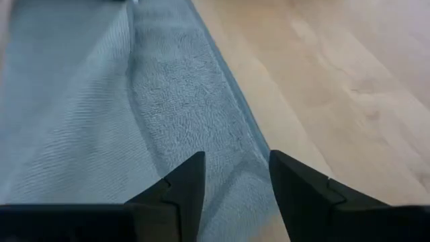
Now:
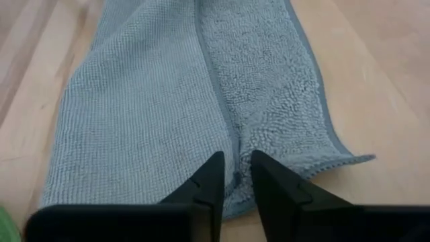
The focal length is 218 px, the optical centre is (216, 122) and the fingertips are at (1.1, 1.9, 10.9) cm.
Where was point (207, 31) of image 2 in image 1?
[143, 104]
